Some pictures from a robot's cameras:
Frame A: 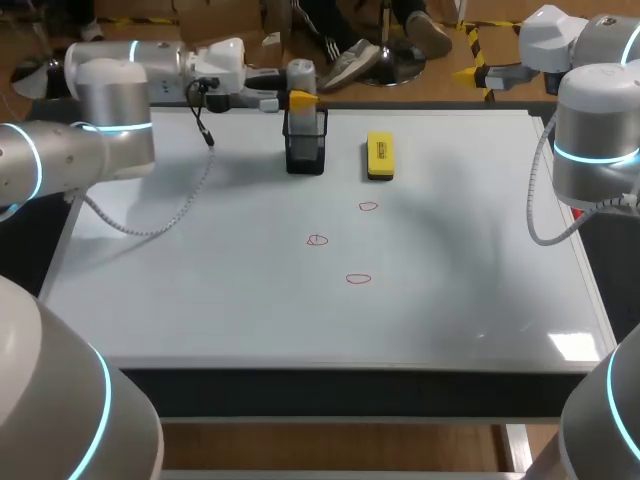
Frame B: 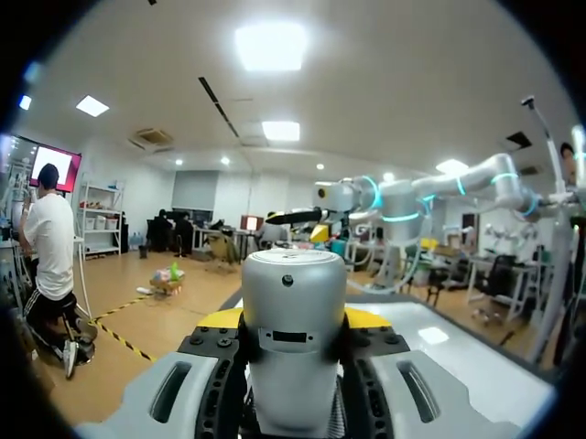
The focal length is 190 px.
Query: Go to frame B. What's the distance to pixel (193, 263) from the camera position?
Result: 375 centimetres
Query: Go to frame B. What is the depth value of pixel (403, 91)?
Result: 159 centimetres
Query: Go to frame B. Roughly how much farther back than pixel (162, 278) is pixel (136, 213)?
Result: 188 centimetres
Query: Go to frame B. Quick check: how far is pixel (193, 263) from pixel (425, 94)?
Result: 497 centimetres
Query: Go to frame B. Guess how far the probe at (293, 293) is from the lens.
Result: 7 centimetres
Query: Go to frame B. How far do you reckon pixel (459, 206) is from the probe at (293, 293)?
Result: 575 centimetres
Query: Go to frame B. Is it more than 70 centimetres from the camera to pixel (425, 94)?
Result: yep
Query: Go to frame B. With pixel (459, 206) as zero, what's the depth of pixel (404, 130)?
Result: -143 centimetres
